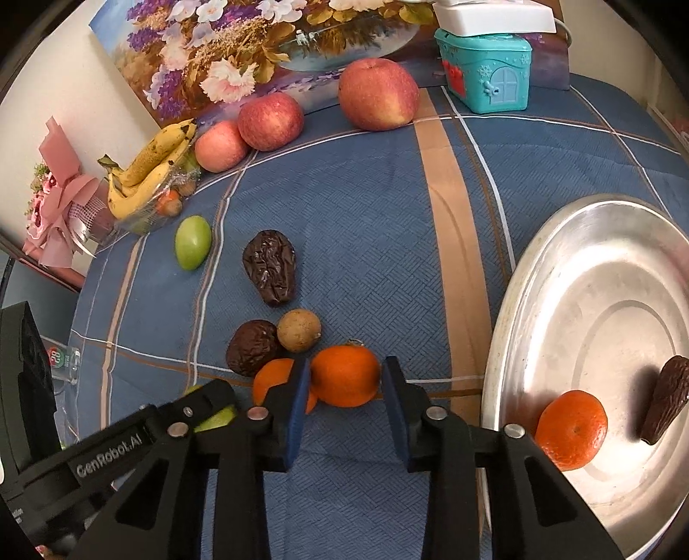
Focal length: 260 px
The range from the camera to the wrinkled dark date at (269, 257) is 17.0 centimeters.
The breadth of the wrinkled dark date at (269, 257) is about 3.5 centimeters.
